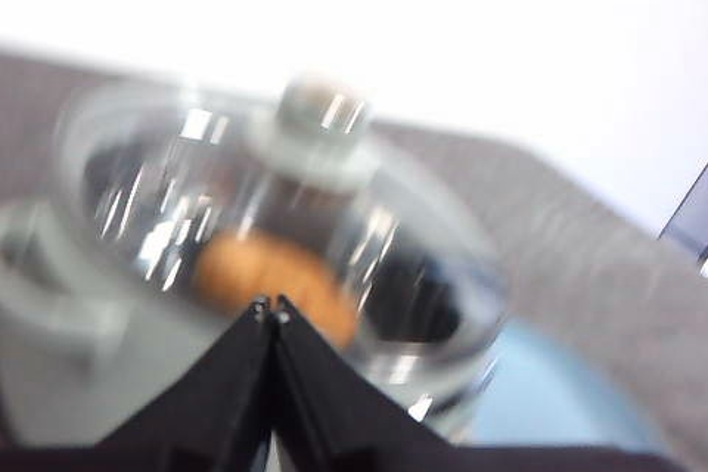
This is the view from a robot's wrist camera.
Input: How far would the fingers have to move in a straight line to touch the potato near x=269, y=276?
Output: roughly 220 mm
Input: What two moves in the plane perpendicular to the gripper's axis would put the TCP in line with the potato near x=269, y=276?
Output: 1 mm left; 98 mm down
